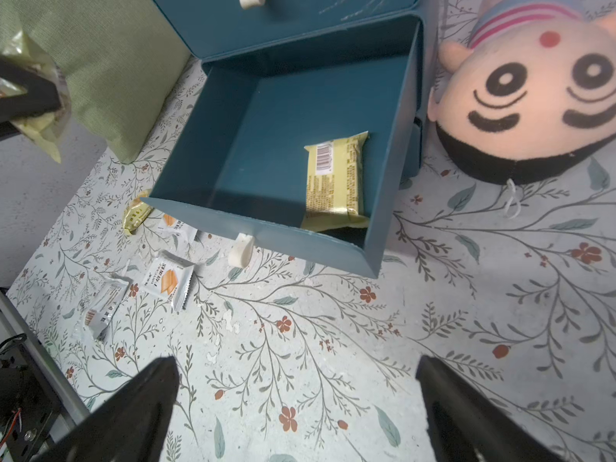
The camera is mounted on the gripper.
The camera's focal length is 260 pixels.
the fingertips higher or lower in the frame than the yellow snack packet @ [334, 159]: Lower.
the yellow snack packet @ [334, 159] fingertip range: 16 centimeters.
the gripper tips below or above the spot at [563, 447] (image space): Above.
